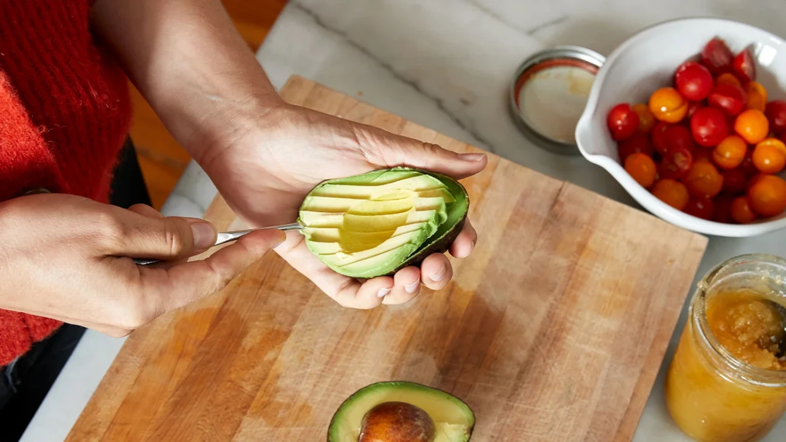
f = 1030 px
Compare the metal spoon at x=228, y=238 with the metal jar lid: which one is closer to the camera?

metal spoon

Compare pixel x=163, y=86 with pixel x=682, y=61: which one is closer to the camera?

pixel x=163, y=86

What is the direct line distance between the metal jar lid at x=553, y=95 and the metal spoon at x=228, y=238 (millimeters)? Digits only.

301

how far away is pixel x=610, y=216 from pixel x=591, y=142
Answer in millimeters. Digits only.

50

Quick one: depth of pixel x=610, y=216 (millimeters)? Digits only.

672

